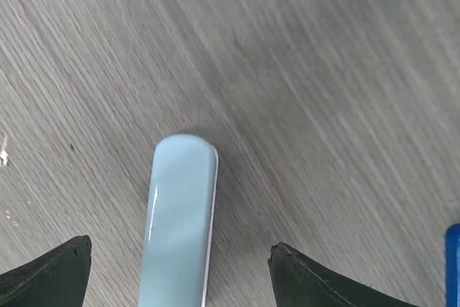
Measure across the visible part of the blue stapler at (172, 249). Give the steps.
True size ≈ 2.9 cm
Endpoints: (144, 247), (209, 253)
Apparent size = √((209 − 144)² + (253 − 247)²) = 65 px
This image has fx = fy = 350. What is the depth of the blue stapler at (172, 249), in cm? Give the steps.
Depth = focal length × true size / apparent size = 350 × 2.9 / 65 = 15.6 cm
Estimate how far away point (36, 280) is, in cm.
9.6
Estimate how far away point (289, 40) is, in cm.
17.2
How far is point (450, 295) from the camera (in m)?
0.18
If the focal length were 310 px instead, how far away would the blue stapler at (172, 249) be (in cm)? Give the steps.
Depth = focal length × true size / apparent size = 310 × 2.9 / 65 = 13.8 cm
